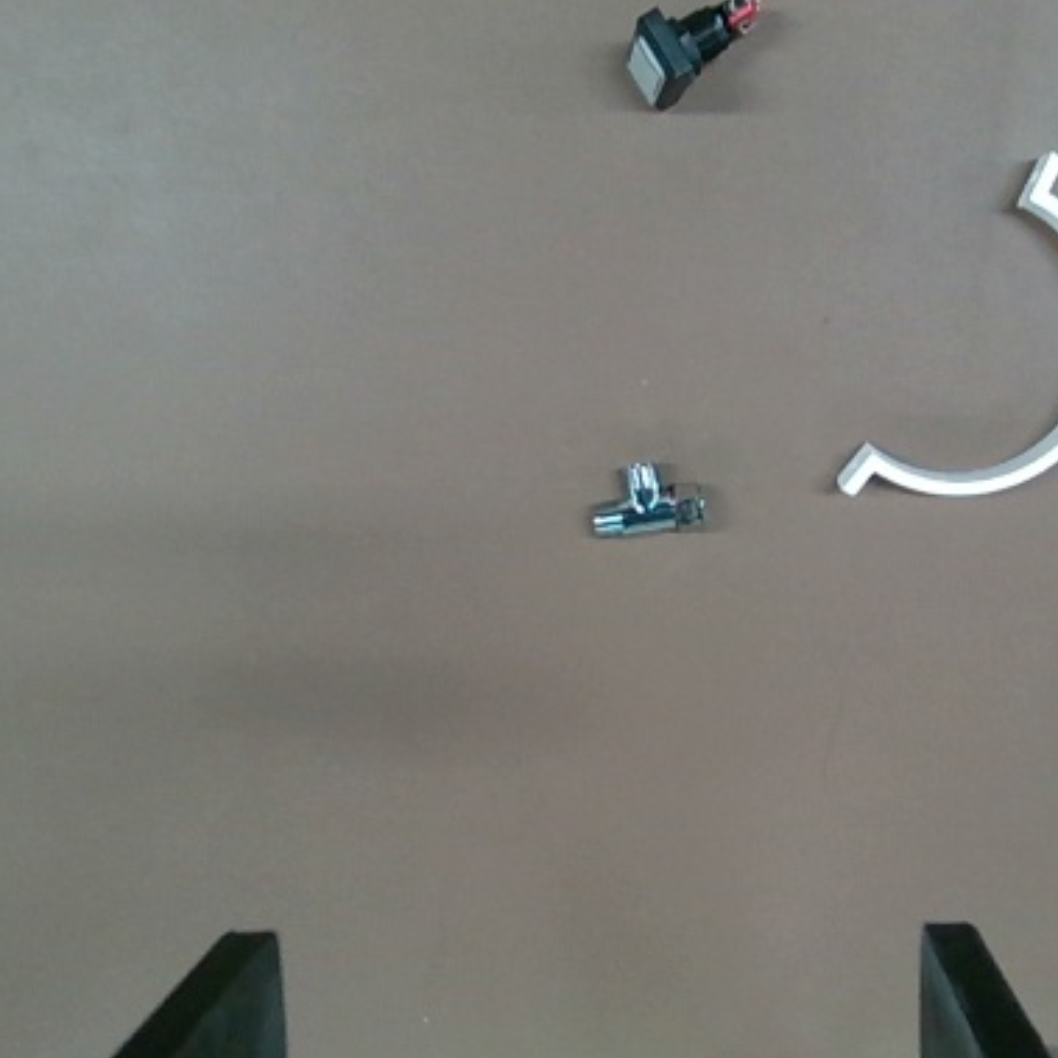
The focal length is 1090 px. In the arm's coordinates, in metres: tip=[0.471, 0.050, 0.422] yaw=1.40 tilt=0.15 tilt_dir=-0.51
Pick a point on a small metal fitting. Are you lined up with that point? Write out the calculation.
Small metal fitting: at (646, 512)
Going straight down, the gripper lands at: (695, 477)
Error right in the image: about -0.026 m
Error up in the image: about -0.016 m
Image right, in the arm's axes = (cos(yaw), sin(yaw)) = (cos(1.40), sin(1.40)) = (0.170, 0.985)
Image up, in the arm's axes = (-sin(yaw), cos(yaw)) = (-0.985, 0.170)
Move = error right * image right + error up * image up = -0.026 * (0.170, 0.985) + (-0.016) * (-0.985, 0.170) = (0.011, -0.028) m
Target = tip + move = (0.471, 0.050) + (0.011, -0.028) = (0.482, 0.022) m
Length of the move = sqrt(0.011^2 + (-0.028)^2) = 0.030 m
Lined up (within 0.02 m)? 0.030 >= 0.02, so no
